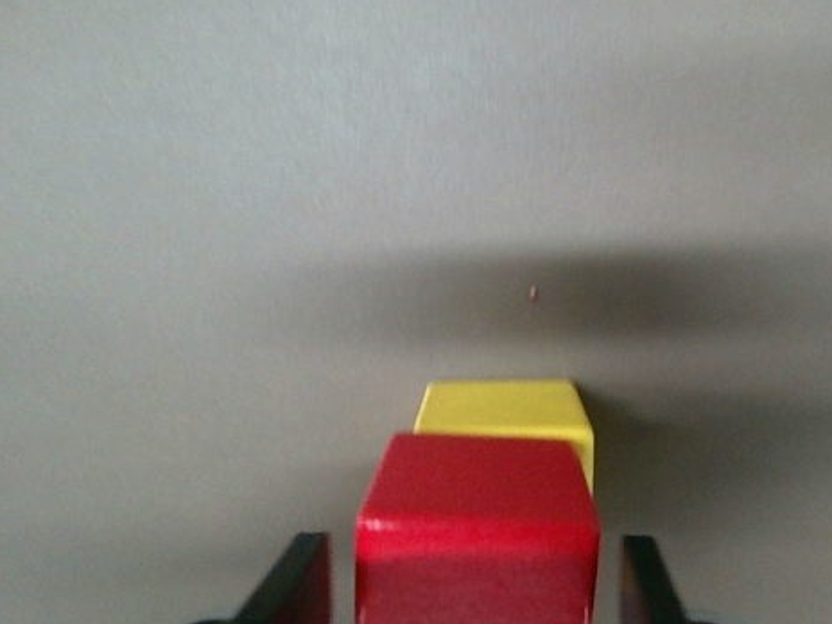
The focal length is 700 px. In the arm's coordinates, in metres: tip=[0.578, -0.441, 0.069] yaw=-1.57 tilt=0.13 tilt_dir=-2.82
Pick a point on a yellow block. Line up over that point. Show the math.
Yellow block: pixel (474, 407)
Where the gripper would land: (474, 566)
Gap right in the picture ≈ 0.000 m
Gap up in the picture ≈ 0.020 m
Picture right, in the arm's axes = (cos(yaw), sin(yaw)) = (cos(-1.57), sin(-1.57)) = (0.001, -1.000)
Picture up, in the arm's axes = (-sin(yaw), cos(yaw)) = (1.000, 0.001)
Move = gap right * picture right + gap up * picture up = 0.000 * (0.001, -1.000) + 0.020 * (1.000, 0.001) = (0.020, 0.000) m
New position = tip + move = (0.578, -0.441) + (0.020, 0.000) = (0.598, -0.441) m
Distance to move = sqrt(0.020^2 + 0.000^2) = 0.02000 m
Lined up to begin with (within 0.02 m)? 0.02000 >= 0.02, so no
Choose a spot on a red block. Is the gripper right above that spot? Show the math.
Red block: pixel (479, 529)
Where the gripper would land: (474, 566)
Gap right in the picture ≈ 0.003 m
Gap up in the picture ≈ 0.022 m
Picture right, in the arm's axes = (cos(yaw), sin(yaw)) = (cos(-1.57), sin(-1.57)) = (0.001, -1.000)
Picture up, in the arm's axes = (-sin(yaw), cos(yaw)) = (1.000, 0.001)
Move = gap right * picture right + gap up * picture up = 0.003 * (0.001, -1.000) + 0.022 * (1.000, 0.001) = (0.022, -0.003) m
New position = tip + move = (0.578, -0.441) + (0.022, -0.003) = (0.600, -0.444) m
Distance to move = sqrt(0.022^2 + (-0.003)^2) = 0.022 m
Lined up (within 0.02 m)? 0.022 >= 0.02, so no
